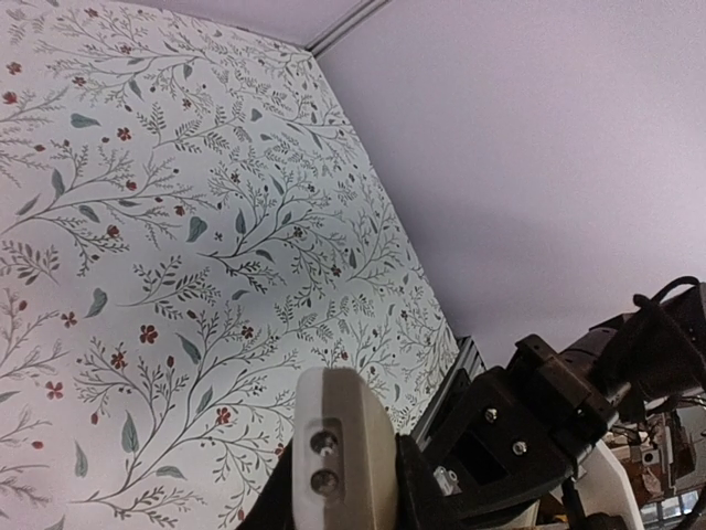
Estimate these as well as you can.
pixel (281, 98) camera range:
56.7 centimeters
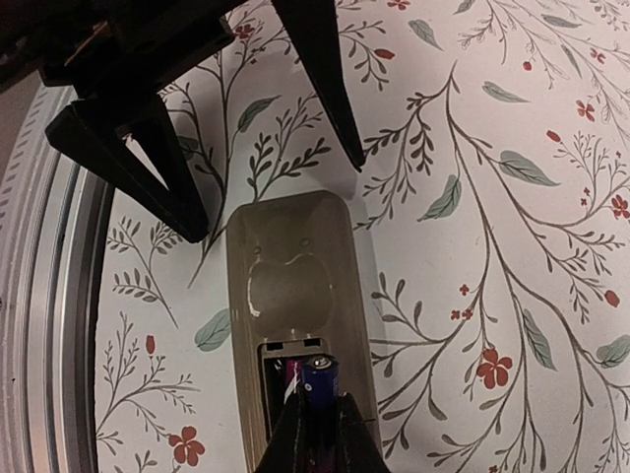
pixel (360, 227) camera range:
13.7 centimeters
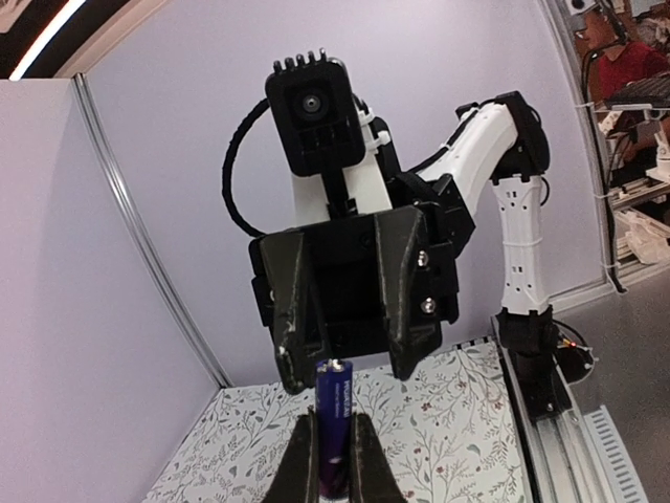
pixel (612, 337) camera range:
48.8 centimeters
